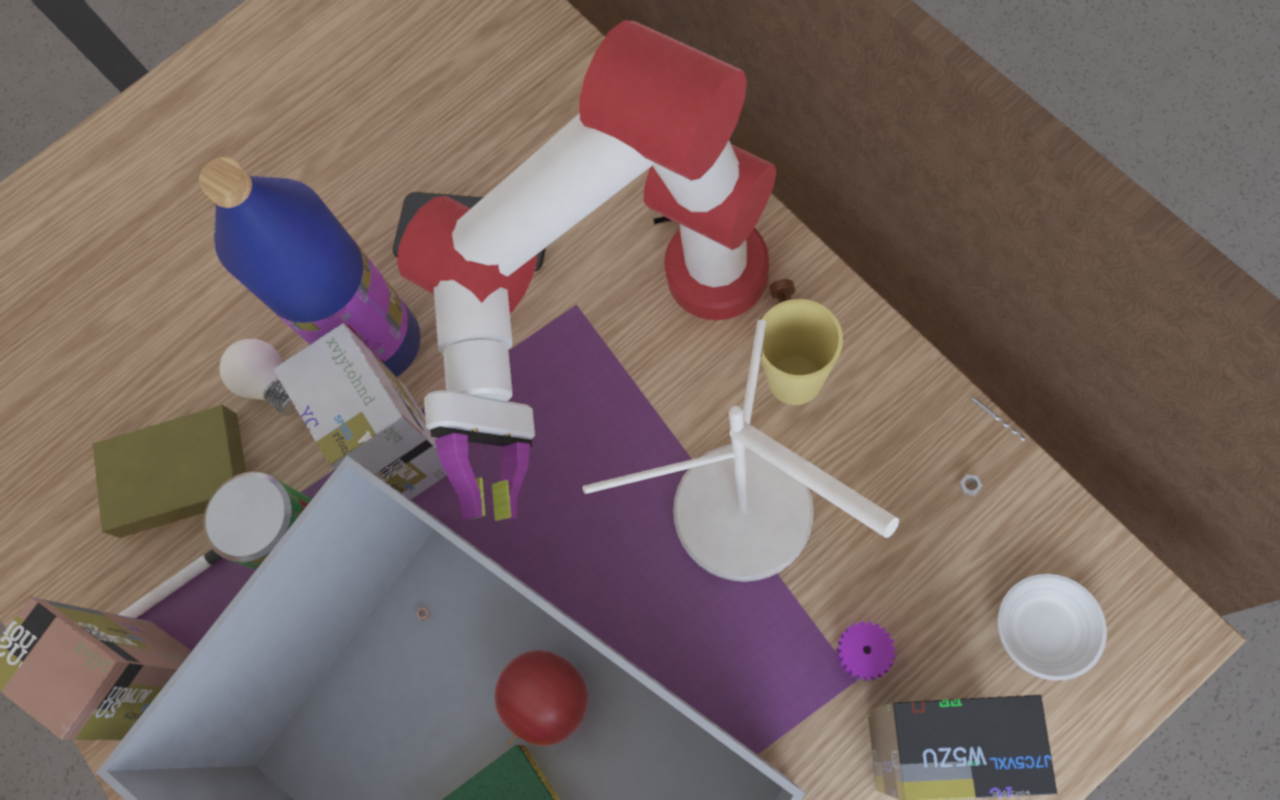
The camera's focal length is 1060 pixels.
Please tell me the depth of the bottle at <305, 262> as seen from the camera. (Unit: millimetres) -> 784 millimetres
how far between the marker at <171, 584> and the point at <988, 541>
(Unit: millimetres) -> 717 millimetres
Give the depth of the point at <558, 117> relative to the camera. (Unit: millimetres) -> 1074 millimetres
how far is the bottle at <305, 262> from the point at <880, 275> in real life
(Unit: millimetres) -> 624 millimetres
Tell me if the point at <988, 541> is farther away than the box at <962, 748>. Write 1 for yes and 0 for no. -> 1
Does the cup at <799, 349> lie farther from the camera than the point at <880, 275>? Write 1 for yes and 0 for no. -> 0
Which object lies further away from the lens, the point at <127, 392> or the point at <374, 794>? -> The point at <127, 392>
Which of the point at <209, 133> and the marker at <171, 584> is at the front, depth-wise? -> The marker at <171, 584>
